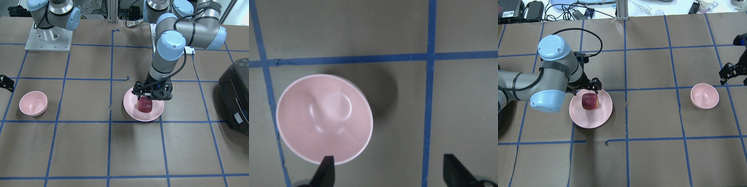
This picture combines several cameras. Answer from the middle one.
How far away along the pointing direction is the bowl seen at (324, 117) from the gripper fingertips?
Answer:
11.2 cm
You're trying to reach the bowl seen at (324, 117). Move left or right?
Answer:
left
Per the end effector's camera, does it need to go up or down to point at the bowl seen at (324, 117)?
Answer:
up
